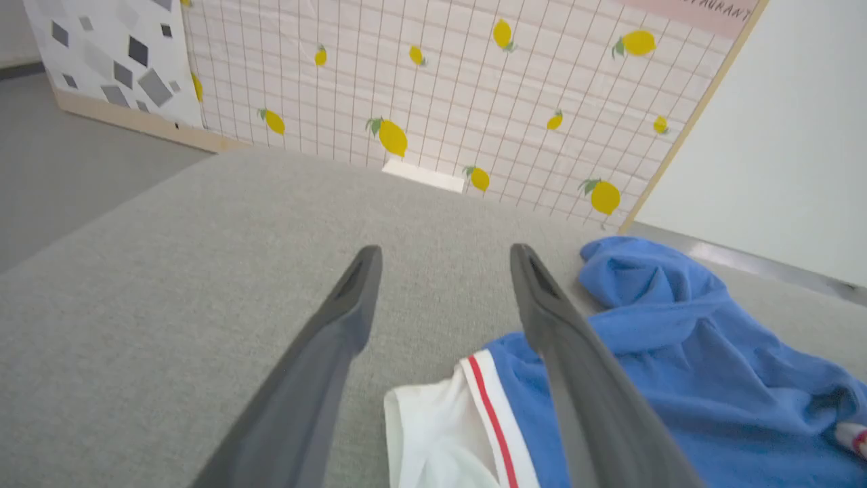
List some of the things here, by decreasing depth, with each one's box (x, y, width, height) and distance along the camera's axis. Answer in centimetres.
white board: [24, 0, 179, 128], 84.9 cm
lemon print board: [182, 0, 583, 232], 75.7 cm
blue and white garment: [385, 237, 482, 251], 18.4 cm

